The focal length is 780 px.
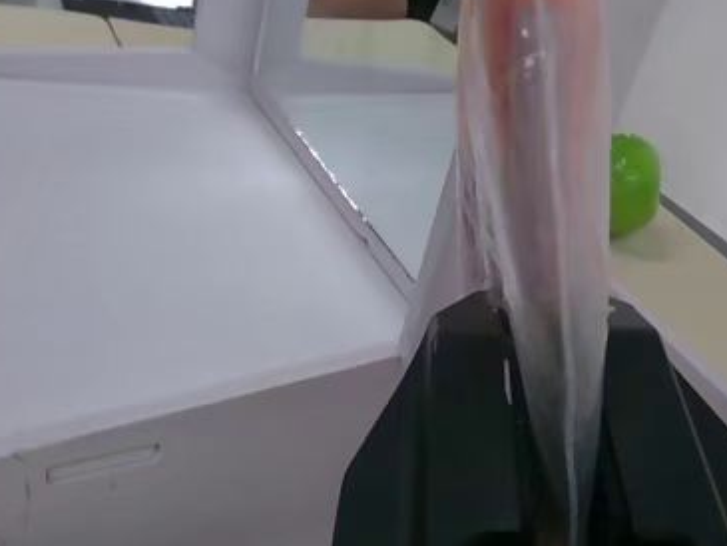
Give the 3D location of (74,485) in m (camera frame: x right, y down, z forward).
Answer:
(-0.052, 0.038, 0.150)

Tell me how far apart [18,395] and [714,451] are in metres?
0.13

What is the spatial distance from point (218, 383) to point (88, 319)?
3.6cm

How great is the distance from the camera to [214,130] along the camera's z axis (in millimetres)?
269

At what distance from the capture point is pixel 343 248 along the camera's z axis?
0.22 m

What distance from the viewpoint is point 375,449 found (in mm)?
66

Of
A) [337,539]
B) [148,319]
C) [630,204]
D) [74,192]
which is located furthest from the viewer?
[630,204]

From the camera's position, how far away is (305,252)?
21.6cm

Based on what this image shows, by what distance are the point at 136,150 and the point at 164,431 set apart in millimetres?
118

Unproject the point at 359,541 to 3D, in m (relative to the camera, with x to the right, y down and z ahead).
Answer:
(0.000, 0.021, 0.062)

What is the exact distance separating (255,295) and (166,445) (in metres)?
0.05

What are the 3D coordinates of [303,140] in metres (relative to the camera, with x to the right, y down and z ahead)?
(-0.018, -0.041, 0.245)

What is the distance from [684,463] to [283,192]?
0.19 metres

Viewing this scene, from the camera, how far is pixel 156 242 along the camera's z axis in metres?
0.21

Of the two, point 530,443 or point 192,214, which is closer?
point 530,443

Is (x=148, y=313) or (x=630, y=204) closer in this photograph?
(x=148, y=313)

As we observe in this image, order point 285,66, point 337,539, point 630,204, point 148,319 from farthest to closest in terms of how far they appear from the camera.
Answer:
point 630,204 → point 285,66 → point 148,319 → point 337,539

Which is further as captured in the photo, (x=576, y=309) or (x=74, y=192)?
(x=74, y=192)

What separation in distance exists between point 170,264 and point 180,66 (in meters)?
0.11

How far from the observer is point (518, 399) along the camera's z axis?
0.07 m

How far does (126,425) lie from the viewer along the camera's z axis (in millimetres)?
149

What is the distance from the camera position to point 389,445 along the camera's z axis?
0.07m

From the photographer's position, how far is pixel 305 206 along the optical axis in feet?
0.77
